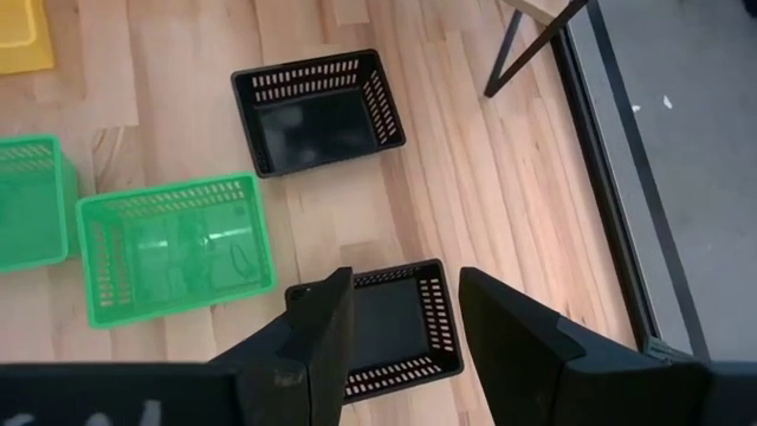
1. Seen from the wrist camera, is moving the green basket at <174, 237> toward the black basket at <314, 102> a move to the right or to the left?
right
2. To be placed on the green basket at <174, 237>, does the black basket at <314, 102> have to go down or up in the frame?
down
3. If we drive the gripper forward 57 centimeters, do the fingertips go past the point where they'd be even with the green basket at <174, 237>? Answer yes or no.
yes
